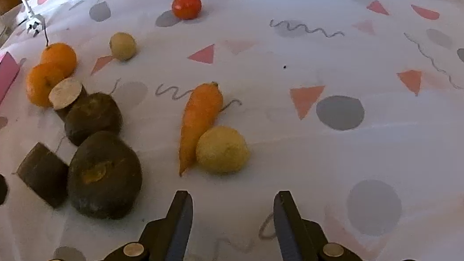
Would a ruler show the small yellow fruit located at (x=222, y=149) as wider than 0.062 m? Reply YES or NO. NO
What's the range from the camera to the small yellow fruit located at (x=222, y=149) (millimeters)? 133 mm
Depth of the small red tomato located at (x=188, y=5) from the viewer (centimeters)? 25.0 cm
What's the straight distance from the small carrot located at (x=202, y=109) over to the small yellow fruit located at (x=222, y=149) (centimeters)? 3.6 cm
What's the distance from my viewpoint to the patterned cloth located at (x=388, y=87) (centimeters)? 16.5 cm
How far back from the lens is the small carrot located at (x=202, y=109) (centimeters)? 16.0 cm
